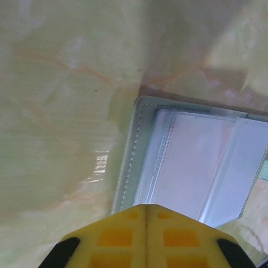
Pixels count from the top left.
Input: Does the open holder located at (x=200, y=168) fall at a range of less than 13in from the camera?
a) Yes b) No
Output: a
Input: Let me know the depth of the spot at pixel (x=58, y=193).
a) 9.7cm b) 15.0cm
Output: a
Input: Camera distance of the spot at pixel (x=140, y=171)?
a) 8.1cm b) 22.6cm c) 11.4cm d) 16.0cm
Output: c
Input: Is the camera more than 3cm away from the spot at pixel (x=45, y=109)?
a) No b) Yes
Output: b
